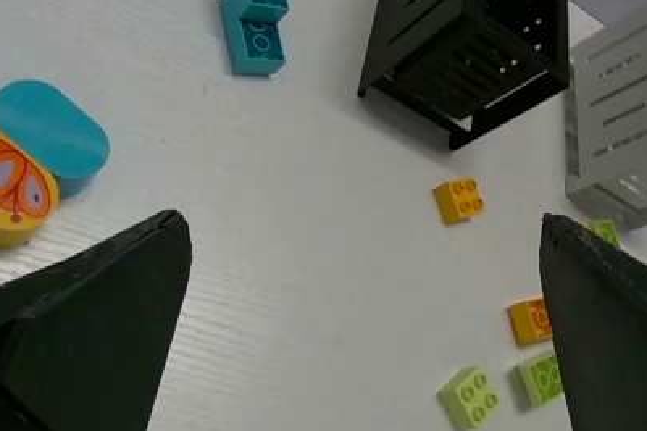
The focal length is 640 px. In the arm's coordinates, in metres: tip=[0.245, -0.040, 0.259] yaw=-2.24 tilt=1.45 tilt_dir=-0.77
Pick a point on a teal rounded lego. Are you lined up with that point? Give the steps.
Teal rounded lego: pixel (33, 110)
Going straight down, the gripper lands at: (76, 384)
Error right in the image ≈ -0.061 m
Error up in the image ≈ 0.124 m
Image right, in the arm's axes = (cos(yaw), sin(yaw)) = (cos(-2.24), sin(-2.24)) = (-0.620, -0.784)
Image up, in the arm's axes = (-sin(yaw), cos(yaw)) = (0.784, -0.620)
Move = error right × image right + error up × image up = -0.061 × (-0.620, -0.784) + 0.124 × (0.784, -0.620) = (0.135, -0.029) m
Target = tip + move = (0.245, -0.040) + (0.135, -0.029) = (0.380, -0.069) m
Distance to move = √(0.135² + (-0.029)²) = 0.138 m
Lined up (within 0.02 m)? 0.138 ≥ 0.02, so no
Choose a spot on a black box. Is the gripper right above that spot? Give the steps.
Black box: pixel (470, 28)
Going straight down, the gripper lands at: (76, 384)
Error right in the image ≈ 0.172 m
Error up in the image ≈ 0.239 m
Image right, in the arm's axes = (cos(yaw), sin(yaw)) = (cos(-2.24), sin(-2.24)) = (-0.620, -0.784)
Image up, in the arm's axes = (-sin(yaw), cos(yaw)) = (0.784, -0.620)
Move = error right × image right + error up × image up = 0.172 × (-0.620, -0.784) + 0.239 × (0.784, -0.620) = (0.081, -0.283) m
Target = tip + move = (0.245, -0.040) + (0.081, -0.283) = (0.326, -0.323) m
Distance to move = √(0.081² + (-0.283)²) = 0.294 m
Lined up (within 0.02 m)? 0.294 ≥ 0.02, so no
